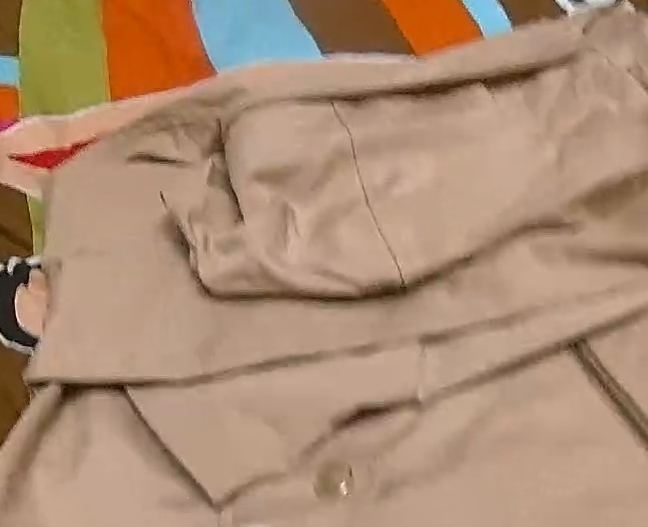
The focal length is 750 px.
> Give me the depth of point 184,335. In centimeters, please. Roughly is fine. Number only.
34
> what is distance of point 548,462 to the camera
In centimeters, please. Roughly is fine. Number only.
25
> What distance separates point 371,448 from point 356,238 in centimeters? Roughly is fine. Number only.
14
> Point 64,431 or point 356,238: which one is nearer the camera?
point 64,431
> Point 58,307 is how far from the camera in centimeters? Roughly is fine. Number only.
36
> If you measured straight from point 405,289 to point 184,335 with a ruler, what would you get in centimeters? Roughly is fine. Number only.
10
> Tell me how far into the scene point 405,289 sits, measured from the camera. In centimeters, please. Roughly is fine. Number only.
34
